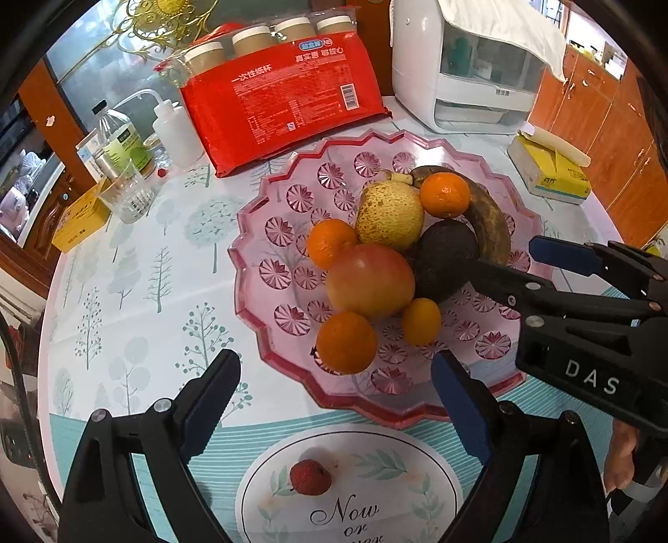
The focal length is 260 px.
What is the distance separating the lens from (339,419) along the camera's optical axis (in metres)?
0.19

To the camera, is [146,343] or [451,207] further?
[146,343]

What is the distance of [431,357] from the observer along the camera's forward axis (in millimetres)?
182

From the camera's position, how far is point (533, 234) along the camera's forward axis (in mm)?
183

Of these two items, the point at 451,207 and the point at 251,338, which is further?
the point at 251,338

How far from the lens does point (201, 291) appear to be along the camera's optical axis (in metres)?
0.26

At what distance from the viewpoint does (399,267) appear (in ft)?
0.59

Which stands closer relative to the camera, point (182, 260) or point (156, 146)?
point (182, 260)

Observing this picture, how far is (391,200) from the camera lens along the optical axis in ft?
0.65

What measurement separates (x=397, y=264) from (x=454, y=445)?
16.5 cm

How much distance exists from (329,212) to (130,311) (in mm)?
278

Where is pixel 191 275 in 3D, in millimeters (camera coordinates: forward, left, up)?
(266, 164, 9)

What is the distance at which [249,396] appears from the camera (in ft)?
0.68

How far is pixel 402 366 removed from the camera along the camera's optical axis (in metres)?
0.18

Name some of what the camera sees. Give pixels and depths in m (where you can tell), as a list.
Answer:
- red lychee [310, 477]: 0.151 m
- pink glass tray [267, 234]
- white appliance [472, 67]
- avocado [445, 259]: 0.192 m
- apple [370, 280]: 0.174 m
- pear [390, 217]: 0.197 m

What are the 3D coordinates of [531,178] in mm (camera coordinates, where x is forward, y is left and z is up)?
(272, -296, 155)

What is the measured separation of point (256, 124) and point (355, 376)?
319 millimetres

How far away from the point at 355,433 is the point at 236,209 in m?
0.29
